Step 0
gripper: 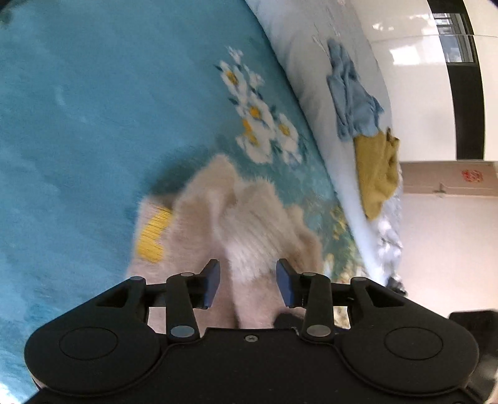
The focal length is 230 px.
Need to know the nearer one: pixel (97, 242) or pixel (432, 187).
pixel (97, 242)
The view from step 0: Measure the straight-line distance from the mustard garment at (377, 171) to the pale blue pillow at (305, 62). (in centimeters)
36.3 cm
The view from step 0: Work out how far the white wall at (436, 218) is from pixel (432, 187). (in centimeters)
50.3 cm
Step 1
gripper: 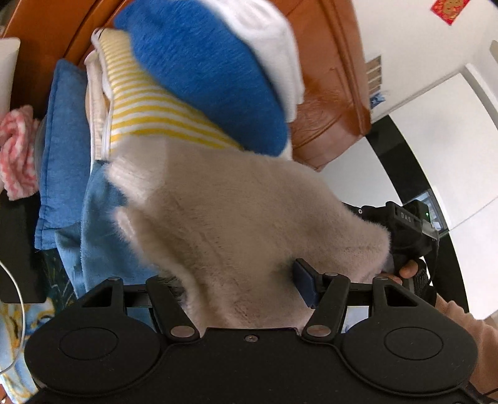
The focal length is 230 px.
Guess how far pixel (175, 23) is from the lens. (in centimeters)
12.0 cm
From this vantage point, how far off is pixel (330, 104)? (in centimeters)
77.7 cm
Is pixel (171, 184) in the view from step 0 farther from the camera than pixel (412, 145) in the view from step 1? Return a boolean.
false
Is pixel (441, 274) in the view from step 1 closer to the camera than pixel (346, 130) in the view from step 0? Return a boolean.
false
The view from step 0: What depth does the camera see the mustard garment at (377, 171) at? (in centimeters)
56.9 cm
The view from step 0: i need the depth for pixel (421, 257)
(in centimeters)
202.3 cm
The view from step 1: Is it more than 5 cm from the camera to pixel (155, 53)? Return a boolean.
true
